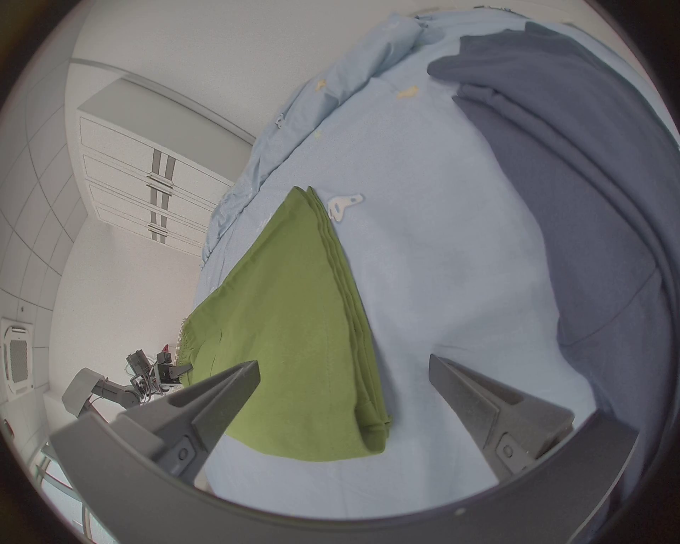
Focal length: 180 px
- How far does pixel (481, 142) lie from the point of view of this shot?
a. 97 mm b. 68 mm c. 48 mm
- a
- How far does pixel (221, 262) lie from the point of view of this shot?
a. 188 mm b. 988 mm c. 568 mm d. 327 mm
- c
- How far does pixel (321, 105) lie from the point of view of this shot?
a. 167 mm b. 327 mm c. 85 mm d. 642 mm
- b
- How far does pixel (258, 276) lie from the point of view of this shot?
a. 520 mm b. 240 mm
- b
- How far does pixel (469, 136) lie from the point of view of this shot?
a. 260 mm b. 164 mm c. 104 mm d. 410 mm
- c
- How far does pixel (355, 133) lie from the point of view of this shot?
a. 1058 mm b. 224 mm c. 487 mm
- b
